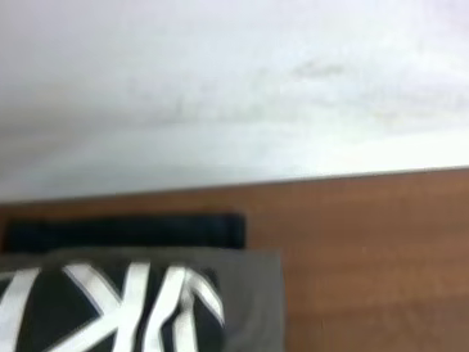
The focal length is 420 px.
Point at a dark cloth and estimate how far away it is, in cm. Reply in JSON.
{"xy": [193, 230], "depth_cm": 42.7}
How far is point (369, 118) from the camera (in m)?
0.384
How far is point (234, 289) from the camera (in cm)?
35.0
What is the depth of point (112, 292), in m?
0.290
